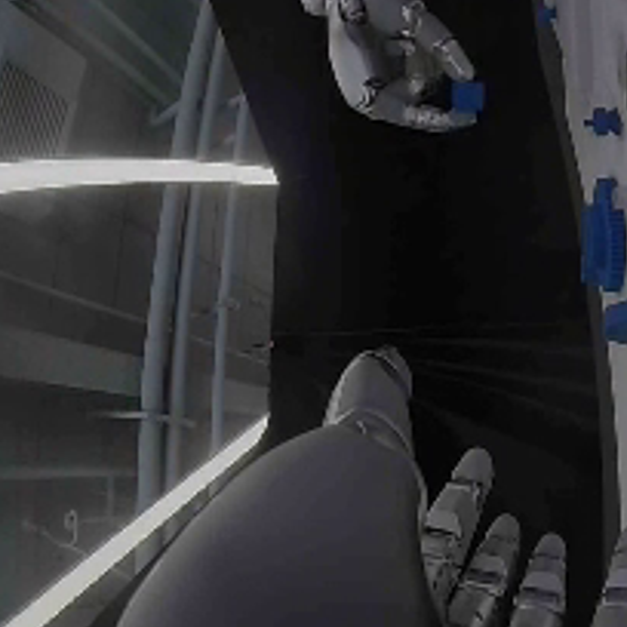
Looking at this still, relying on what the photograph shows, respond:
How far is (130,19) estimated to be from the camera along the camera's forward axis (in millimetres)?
2612

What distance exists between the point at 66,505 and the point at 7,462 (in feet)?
1.31

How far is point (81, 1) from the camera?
2.32 m

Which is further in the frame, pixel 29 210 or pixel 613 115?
pixel 29 210

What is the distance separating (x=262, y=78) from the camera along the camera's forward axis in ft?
4.54

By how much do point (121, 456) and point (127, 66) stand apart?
6.695 feet

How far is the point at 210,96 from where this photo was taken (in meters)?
2.60

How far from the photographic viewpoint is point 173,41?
9.501 ft

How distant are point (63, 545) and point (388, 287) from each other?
2.02 metres

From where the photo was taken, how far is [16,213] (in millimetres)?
1858

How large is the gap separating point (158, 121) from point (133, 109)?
0.18 meters

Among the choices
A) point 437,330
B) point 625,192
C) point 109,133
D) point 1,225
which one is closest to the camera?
point 625,192

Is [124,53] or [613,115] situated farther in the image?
[124,53]

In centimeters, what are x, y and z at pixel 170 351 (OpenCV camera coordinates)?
(-80.0, 15.6, 227.6)

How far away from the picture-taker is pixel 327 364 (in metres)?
1.28

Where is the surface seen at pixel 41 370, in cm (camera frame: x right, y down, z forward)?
(-130.4, 17.3, 177.5)

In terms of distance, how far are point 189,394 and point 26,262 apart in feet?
3.49

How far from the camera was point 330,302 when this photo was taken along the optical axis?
1366 mm

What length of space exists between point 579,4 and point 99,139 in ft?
9.33

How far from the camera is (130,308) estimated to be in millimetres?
2350

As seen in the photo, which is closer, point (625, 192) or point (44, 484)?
point (625, 192)

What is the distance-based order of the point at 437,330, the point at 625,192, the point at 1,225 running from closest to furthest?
the point at 625,192 → the point at 437,330 → the point at 1,225

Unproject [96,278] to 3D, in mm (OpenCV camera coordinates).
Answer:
(-1207, -188, 2194)
